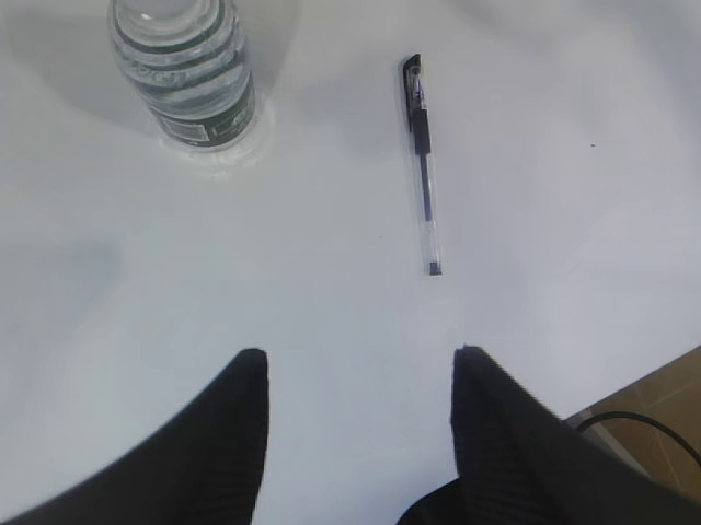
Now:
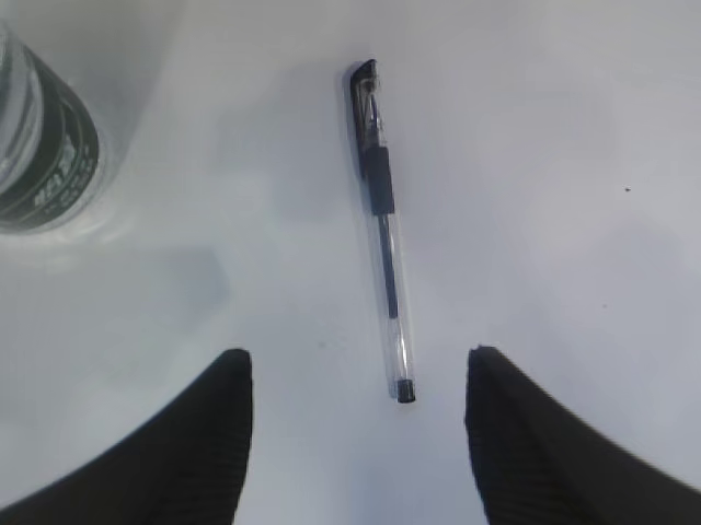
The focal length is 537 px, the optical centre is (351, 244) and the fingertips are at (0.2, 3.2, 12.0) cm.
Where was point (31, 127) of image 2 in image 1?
[242, 82]
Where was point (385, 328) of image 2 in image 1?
[421, 228]
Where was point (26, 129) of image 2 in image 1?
[240, 82]
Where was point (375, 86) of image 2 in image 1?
[419, 71]
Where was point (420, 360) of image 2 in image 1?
[445, 249]
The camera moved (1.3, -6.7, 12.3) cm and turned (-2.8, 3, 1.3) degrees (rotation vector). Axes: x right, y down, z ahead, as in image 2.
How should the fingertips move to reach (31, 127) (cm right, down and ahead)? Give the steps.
Same point in image 1: (242, 82)
Lens distortion: small
With the camera's turn undone = (242, 82) rotated by (2.8, -3, -1.3) degrees = (206, 54)
Parallax in x = 206 − 31 = 175 px
Pixels from centre = 206 − 351 = -145 px
Depth = (focal length × move right − pixels from centre × move ahead) ÷ parallax = (537 × 1.3 − (-145) × 12.3) ÷ 175 = (698.1 − (-1783.5)) ÷ 175 = 2481.6 ÷ 175 = 14.2 cm
Right of the camera = (x − centre x) × depth ÷ focal length = (31 − 351) × 14.2 ÷ 537 = -8.5 cm
Down from the camera = (y − centre y) × depth ÷ focal length = (127 − 244) × 14.2 ÷ 537 = -3.1 cm
From the fingertips = (right, down, depth) − fingertips = (-8.5, -3.1, 14.2) − (0.2, 3.2, 12.0) = (-8.7, -6.3, 2.2) cm
Between the fingers? no
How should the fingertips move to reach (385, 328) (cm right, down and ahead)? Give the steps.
Same point in image 1: (421, 228)
Lens distortion: small
With the camera's turn undone = (421, 228) rotated by (2.8, -3, -1.3) degrees = (392, 201)
Parallax in y = 201 − 328 = -127 px
Pixels from centre = 201 − 244 = -43 px
Depth = (focal length × move down − pixels from centre × move ahead) ÷ parallax = (537 × (-6.7) − (-43) × 12.3) ÷ (-127) = (-3597.9 − (-528.9)) ÷ (-127) = -3069 ÷ (-127) = 24.2 cm
Right of the camera = (x − centre x) × depth ÷ focal length = (385 − 351) × 24.2 ÷ 537 = 1.5 cm
Down from the camera = (y − centre y) × depth ÷ focal length = (328 − 244) × 24.2 ÷ 537 = 3.8 cm
From the fingertips = (right, down, depth) − fingertips = (1.5, 3.8, 24.2) − (0.2, 3.2, 12.0) = (1.3, 0.6, 12.2) cm
Between the fingers? no
